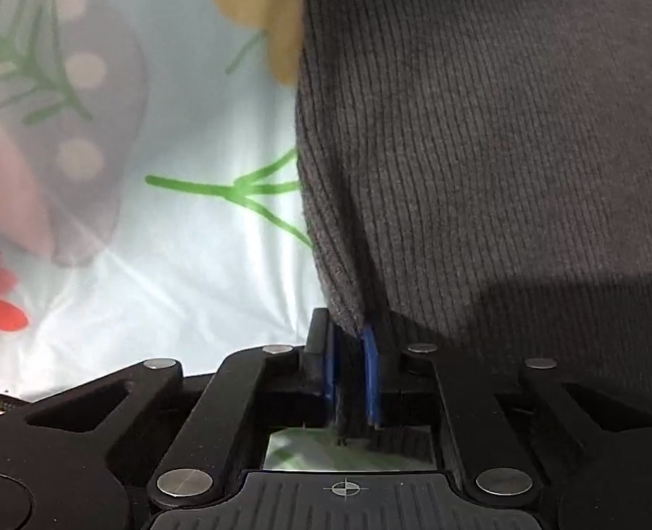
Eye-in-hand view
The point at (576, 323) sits 19.8 cm from the camera.
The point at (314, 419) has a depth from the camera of 9.9 cm.
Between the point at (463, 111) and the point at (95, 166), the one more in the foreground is the point at (95, 166).
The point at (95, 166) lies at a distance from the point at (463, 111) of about 13.7 cm.
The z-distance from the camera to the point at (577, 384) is 8.8 cm.
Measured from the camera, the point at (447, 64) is 20.3 cm away.
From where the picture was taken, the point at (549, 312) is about 19.5 cm away.
